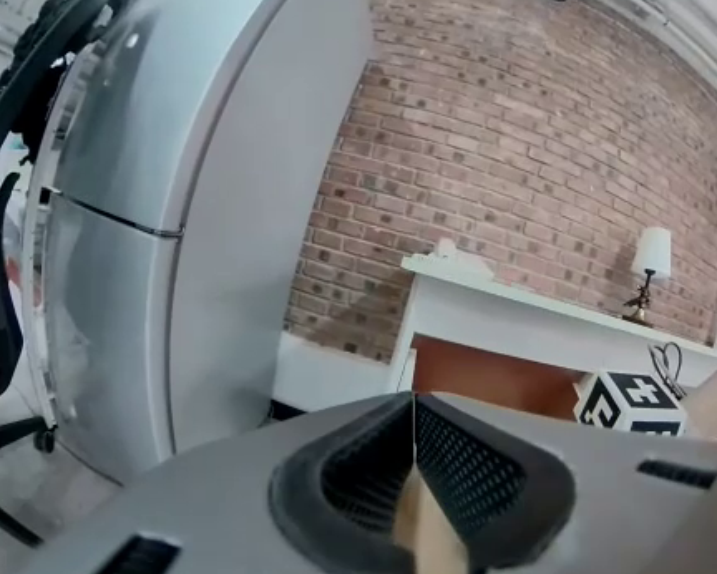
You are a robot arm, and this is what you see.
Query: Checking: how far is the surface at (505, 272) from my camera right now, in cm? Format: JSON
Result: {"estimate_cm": 77}
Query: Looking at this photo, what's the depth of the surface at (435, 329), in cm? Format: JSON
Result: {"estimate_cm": 31}
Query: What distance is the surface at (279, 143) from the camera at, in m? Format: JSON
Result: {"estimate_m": 0.51}
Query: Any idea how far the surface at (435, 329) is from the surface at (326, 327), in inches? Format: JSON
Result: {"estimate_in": 25}
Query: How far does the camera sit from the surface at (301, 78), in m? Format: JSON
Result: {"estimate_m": 0.46}
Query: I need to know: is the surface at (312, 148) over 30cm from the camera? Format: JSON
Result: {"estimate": true}
